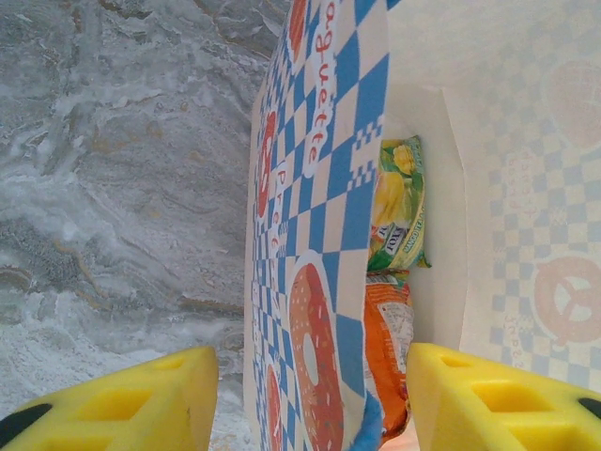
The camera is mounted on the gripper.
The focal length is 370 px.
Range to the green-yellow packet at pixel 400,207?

0.333 metres

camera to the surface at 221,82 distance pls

0.341 metres

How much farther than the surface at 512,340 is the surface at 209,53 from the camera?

0.086 metres

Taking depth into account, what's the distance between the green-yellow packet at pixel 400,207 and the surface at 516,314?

0.126 metres

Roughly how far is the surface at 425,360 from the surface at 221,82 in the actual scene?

0.325 metres

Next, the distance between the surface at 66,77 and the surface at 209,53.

0.123 metres

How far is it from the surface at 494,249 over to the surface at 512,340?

0.070 metres

